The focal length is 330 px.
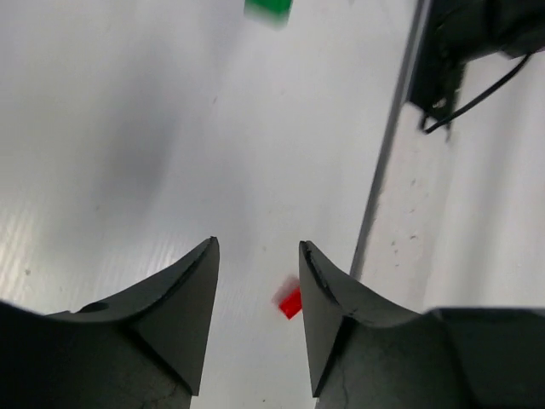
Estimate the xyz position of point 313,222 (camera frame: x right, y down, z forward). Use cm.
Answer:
(4.0, 1.5, 31.2)

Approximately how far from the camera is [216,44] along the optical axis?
25.4 centimetres

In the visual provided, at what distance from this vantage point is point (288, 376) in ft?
1.031

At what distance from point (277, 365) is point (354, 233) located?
0.147 metres

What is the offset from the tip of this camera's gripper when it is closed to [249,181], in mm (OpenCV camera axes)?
(-13, -38, 128)

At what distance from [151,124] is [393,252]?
0.275 meters

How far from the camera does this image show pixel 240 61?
0.264 meters

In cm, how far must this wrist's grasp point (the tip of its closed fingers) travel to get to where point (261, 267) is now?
14.5

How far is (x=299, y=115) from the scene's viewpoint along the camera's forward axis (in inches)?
11.60

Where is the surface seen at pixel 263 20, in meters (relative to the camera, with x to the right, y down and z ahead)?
(-0.006, -0.152, 0.270)

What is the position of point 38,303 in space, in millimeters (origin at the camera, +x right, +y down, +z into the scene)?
(-151, 63, 214)

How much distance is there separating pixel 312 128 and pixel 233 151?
0.261 ft

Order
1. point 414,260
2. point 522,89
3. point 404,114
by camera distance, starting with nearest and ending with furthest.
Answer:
point 404,114 < point 414,260 < point 522,89

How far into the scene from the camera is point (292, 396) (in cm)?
31.9

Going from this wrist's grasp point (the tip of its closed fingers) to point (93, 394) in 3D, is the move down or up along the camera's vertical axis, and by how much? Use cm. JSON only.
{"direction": "down", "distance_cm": 1.7}

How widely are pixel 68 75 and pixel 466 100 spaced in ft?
1.376

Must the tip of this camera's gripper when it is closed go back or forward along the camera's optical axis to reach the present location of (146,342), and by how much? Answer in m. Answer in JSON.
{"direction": "back", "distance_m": 0.070}

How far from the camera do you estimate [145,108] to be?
0.234 m

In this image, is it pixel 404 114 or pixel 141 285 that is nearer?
pixel 141 285

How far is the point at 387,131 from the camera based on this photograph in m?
0.347

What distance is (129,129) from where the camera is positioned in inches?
9.07

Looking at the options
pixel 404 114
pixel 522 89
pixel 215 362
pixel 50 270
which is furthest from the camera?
pixel 522 89

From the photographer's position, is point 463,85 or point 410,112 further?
point 463,85

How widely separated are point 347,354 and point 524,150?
21.81 inches

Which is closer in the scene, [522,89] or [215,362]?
[215,362]

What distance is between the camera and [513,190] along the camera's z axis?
0.486 metres

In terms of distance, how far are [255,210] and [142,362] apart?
207 millimetres
